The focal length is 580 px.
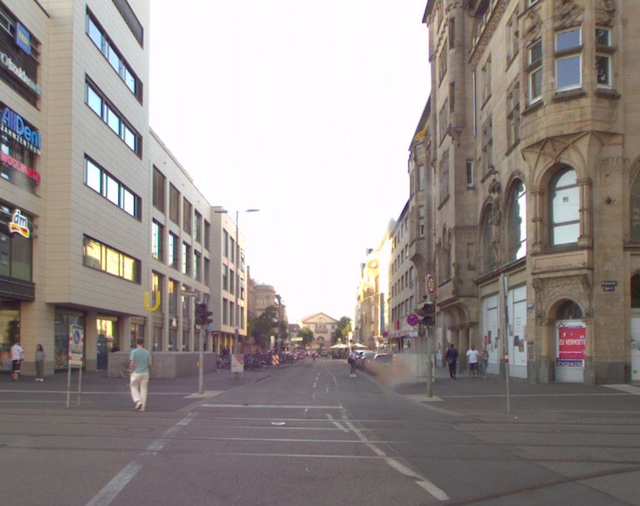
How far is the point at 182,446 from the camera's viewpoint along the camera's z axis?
926 centimetres

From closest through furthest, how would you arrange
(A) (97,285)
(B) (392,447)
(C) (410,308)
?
1. (B) (392,447)
2. (A) (97,285)
3. (C) (410,308)

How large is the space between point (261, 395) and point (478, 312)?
1716 cm

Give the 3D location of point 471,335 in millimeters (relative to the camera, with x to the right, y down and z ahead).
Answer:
(8250, 4695, 33698)

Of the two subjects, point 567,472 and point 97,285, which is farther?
point 97,285

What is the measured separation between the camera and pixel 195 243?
208ft

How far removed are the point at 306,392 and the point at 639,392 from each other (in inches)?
449

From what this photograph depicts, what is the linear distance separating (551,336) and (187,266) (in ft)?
145

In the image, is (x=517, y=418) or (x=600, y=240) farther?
(x=600, y=240)

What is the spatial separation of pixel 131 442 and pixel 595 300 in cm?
1863

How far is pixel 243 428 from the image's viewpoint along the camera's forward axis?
11887mm

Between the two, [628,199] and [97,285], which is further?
[97,285]

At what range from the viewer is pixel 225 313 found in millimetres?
76015

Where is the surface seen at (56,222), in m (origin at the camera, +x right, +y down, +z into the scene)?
(-13.68, -1.56, 29.02)

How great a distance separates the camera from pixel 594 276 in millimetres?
22736

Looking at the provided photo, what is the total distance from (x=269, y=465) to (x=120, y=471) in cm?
201

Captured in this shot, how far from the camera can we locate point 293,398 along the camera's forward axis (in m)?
19.5

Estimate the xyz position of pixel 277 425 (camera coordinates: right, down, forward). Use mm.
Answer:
(-966, 3695, 12262)

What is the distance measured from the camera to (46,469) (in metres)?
6.96

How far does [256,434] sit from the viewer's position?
35.6 ft

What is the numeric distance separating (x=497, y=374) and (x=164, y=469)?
85.0ft

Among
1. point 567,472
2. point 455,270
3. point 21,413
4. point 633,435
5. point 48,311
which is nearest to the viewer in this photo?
point 567,472

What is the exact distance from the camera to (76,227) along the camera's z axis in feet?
96.6
